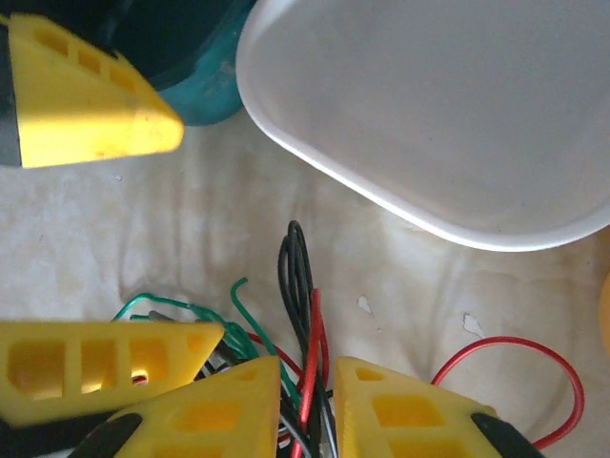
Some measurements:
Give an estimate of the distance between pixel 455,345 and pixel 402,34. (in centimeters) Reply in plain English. Measured in 3D, the distance from pixel 455,345 to pixel 402,34 is 17.1cm.
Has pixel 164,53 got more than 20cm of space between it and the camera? yes
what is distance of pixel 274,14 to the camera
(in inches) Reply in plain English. From where the picture was taken, pixel 274,14 is about 6.5in away.
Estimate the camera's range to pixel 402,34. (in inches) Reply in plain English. In this image, the depth of pixel 402,34 is roughly 8.3in.
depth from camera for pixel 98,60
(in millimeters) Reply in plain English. The estimated depth of pixel 98,60 from the camera is 132mm.
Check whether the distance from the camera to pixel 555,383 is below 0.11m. no
